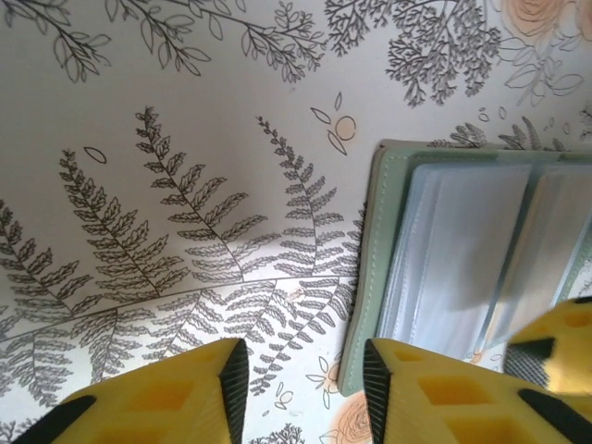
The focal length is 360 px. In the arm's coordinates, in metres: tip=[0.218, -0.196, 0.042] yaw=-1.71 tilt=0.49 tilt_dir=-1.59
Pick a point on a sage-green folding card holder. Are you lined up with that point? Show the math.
Sage-green folding card holder: pixel (398, 157)
Where the gripper would land: (261, 296)
Gap right in the image ≈ 0.052 m
Gap up in the image ≈ 0.041 m
Image right, in the arm's axes = (cos(yaw), sin(yaw)) = (cos(-1.71), sin(-1.71)) = (-0.139, -0.990)
Image up, in the arm's axes = (-sin(yaw), cos(yaw)) = (0.990, -0.139)
Move = gap right × image right + gap up × image up = 0.052 × (-0.139, -0.990) + 0.041 × (0.990, -0.139) = (0.033, -0.057) m
Goal = tip + move = (0.218, -0.196) + (0.033, -0.057) = (0.251, -0.253) m
Distance to move = √(0.033² + (-0.057)²) = 0.066 m
Lined up (within 0.02 m)? 0.066 ≥ 0.02, so no
